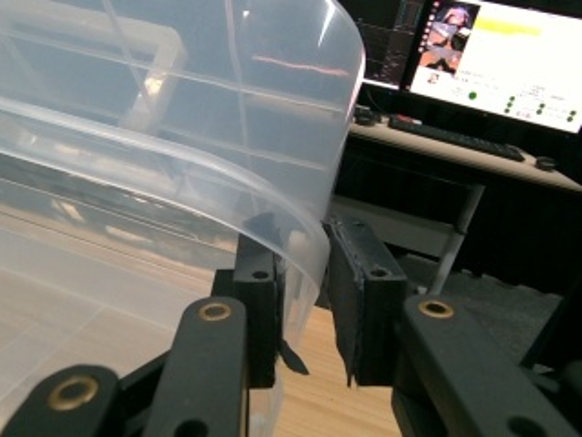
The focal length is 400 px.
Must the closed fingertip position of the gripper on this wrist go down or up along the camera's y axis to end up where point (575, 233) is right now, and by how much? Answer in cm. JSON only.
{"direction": "down", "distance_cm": 6.8}

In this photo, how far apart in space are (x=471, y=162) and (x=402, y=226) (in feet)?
2.068

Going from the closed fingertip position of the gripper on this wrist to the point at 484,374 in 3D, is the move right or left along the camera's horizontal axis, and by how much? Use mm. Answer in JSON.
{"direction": "right", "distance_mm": 24}

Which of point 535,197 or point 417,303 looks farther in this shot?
point 535,197

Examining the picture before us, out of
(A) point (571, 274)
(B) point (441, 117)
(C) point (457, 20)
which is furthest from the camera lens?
(A) point (571, 274)

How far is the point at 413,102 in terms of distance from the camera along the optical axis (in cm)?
156.3

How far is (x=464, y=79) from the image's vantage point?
143.0cm

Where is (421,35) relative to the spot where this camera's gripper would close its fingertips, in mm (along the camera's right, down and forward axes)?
(454, -652, 1302)

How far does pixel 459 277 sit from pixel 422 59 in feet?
3.823

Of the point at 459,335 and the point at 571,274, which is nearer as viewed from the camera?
the point at 459,335

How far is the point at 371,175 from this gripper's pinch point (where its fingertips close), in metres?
1.835

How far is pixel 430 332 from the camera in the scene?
0.065 m

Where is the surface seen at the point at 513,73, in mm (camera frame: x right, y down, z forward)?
(763, -497, 1391)

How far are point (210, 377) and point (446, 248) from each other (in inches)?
67.55

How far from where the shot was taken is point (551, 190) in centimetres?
100.4

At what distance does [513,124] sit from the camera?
1.488 metres

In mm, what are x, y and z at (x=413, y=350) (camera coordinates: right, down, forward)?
(20, 22, 66)

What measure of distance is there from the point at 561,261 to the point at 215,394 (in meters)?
2.417

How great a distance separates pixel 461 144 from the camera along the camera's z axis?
1.298 m

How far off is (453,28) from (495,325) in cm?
122.3

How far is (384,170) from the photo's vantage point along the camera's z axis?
1.887 meters

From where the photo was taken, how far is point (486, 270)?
83.57 inches

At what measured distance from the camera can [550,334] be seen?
3.729 feet

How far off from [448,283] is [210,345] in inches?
83.97

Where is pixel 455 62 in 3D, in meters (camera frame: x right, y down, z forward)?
(0.578, -0.549, 1.420)

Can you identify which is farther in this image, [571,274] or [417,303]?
[571,274]

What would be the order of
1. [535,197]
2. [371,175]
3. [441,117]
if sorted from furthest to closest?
[371,175] > [441,117] > [535,197]
